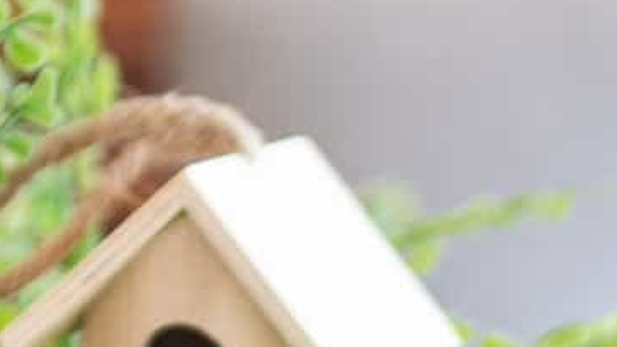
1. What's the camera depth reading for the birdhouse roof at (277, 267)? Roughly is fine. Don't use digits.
Twenty-nine inches
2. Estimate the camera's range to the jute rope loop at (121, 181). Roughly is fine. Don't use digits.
Thirty inches
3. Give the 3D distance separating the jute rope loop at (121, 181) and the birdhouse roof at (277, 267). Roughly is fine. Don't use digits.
Two inches
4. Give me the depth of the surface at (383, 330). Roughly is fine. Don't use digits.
Twenty-nine inches
